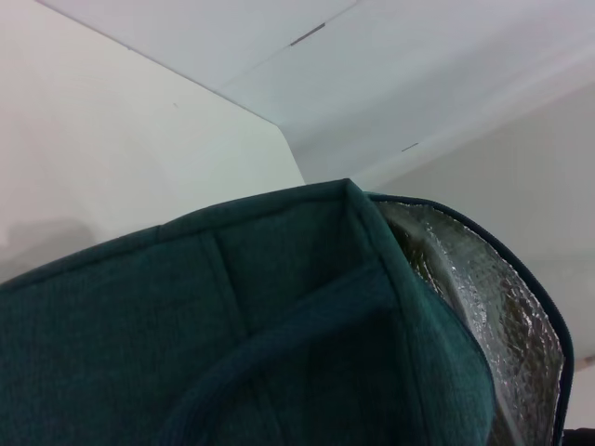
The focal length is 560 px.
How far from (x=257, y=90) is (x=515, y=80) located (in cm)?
61.2

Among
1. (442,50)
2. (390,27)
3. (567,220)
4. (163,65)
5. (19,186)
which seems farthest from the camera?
(567,220)

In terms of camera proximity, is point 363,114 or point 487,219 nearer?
point 363,114

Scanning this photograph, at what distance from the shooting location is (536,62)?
1.014m

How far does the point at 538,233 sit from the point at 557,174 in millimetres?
159

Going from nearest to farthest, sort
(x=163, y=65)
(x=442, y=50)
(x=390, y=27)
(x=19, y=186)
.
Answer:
1. (x=19, y=186)
2. (x=163, y=65)
3. (x=390, y=27)
4. (x=442, y=50)

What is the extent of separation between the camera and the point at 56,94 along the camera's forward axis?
0.377m

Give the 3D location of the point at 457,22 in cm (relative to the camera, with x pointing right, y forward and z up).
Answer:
(20.6, 71.0, 25.3)

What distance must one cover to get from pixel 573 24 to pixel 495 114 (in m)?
0.401

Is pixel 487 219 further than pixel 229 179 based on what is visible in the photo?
Yes

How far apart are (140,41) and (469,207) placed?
1.184 m

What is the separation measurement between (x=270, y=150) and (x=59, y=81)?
380 millimetres

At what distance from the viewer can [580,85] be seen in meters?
1.336

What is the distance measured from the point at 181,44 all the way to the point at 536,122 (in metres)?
1.156

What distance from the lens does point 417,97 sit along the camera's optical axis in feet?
3.082

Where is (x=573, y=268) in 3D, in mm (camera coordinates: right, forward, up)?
(728, 1482, -110)

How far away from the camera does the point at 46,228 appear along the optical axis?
1.037 feet

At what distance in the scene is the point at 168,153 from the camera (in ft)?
1.594

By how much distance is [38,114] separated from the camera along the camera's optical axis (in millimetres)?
351

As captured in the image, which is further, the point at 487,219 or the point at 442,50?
the point at 487,219

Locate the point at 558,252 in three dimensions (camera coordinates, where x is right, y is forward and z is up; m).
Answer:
(0.690, 1.483, -0.069)

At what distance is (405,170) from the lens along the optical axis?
4.900 feet

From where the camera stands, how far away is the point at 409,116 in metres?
1.031
